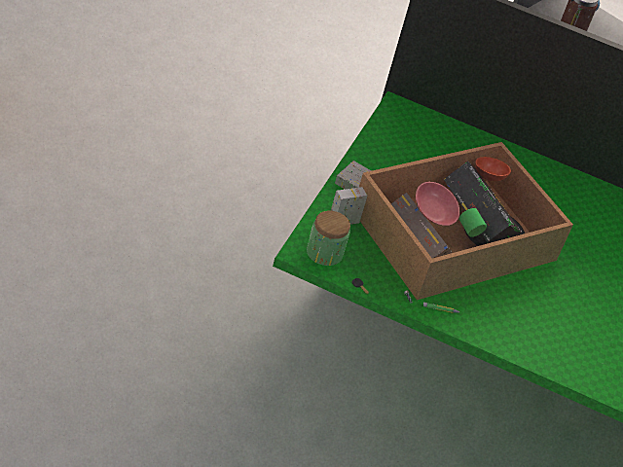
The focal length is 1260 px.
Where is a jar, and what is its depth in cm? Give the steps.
Pixel: (328, 238)
Opposite edges: (322, 263), (335, 212)
Size in pixels = sqrt((335 - 322)^2 + (263 - 212)^2) = 53 px
True size ≈ 12.0 cm
Depth = focal length * true size / size in pixels = 1260 * 12.0 / 53 = 285.3 cm
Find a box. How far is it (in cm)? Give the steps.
Pixel: (349, 203)
Opposite edges: (333, 198), (363, 207)
Size in pixels = sqrt((363 - 333)^2 + (207 - 198)^2) = 31 px
True size ≈ 7.6 cm
Depth = focal length * true size / size in pixels = 1260 * 7.6 / 31 = 308.9 cm
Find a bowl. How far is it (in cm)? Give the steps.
Pixel: (437, 203)
Opposite edges: (419, 186), (455, 221)
Size in pixels = sqrt((455 - 419)^2 + (221 - 186)^2) = 50 px
True size ≈ 11.6 cm
Depth = focal length * true size / size in pixels = 1260 * 11.6 / 50 = 292.3 cm
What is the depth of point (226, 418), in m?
3.410
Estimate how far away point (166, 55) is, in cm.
450.4
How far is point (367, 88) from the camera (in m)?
4.593
